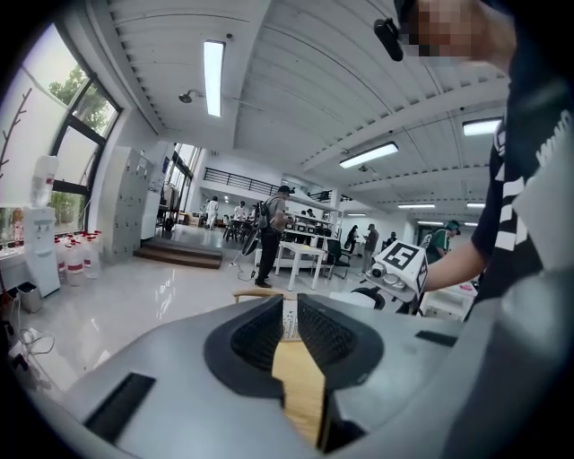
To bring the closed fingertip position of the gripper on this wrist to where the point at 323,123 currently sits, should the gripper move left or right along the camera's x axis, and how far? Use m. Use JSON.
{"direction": "right", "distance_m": 0.563}

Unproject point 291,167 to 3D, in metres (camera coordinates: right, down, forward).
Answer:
(0.061, -1.726, 3.623)

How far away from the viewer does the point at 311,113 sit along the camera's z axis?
1.764 metres

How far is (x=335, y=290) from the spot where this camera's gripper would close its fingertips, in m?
2.839

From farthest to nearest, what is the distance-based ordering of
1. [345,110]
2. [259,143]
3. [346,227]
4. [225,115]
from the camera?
[346,227] > [259,143] > [225,115] > [345,110]

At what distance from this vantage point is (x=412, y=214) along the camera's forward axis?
13.172 feet

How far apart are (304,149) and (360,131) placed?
133.8cm

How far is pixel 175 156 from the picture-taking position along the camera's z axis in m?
3.592

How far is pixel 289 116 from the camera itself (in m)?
1.934

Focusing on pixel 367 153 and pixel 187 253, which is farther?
pixel 187 253

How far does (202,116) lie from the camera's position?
1.923m

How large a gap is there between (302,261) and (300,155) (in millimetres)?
2745

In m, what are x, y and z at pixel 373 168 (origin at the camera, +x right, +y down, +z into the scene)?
(2.069, -1.489, 2.873)

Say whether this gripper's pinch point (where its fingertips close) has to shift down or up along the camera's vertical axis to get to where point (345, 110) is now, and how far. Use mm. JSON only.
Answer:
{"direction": "up", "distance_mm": 1797}

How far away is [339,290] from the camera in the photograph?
251.1 centimetres

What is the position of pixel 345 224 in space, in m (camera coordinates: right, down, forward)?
(2.293, -0.149, 5.305)

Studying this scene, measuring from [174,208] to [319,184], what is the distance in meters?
4.852

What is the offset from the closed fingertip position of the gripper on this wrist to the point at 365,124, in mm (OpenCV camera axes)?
(1204, -1724, 1572)

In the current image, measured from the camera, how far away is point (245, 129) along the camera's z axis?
2394 mm

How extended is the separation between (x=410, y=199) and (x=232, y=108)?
5652mm

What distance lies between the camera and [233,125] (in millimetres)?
2035

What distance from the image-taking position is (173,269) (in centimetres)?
191.5

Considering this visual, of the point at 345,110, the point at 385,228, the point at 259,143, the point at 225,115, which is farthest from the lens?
the point at 385,228

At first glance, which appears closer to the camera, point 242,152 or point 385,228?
point 242,152

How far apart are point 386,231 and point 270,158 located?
4649 mm

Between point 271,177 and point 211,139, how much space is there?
7.716 ft

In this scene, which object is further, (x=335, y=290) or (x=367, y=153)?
(x=335, y=290)
